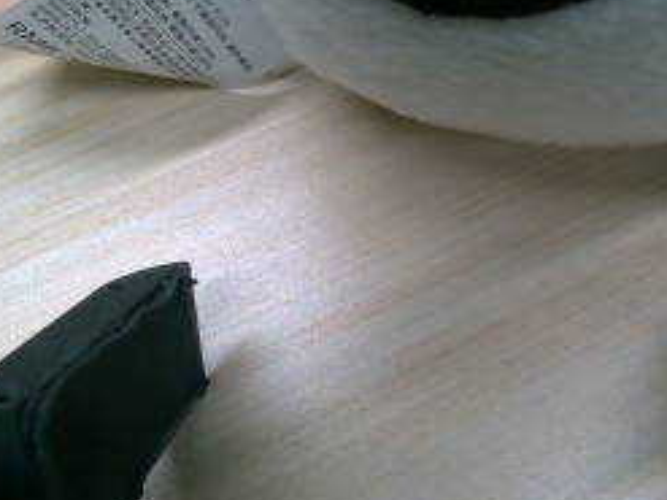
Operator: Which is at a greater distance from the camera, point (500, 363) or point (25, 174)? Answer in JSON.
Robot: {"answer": "point (25, 174)"}
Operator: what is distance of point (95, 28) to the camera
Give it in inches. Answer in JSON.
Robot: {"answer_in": 4.6}
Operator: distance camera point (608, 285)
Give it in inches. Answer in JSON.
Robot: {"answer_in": 4.2}
